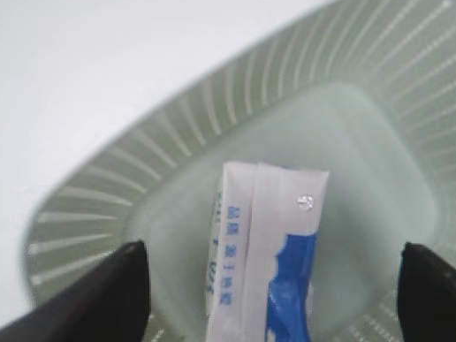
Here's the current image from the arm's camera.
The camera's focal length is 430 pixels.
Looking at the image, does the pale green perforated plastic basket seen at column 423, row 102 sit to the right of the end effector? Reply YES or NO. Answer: YES
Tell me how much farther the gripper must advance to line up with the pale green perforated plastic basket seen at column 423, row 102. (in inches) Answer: 6 inches
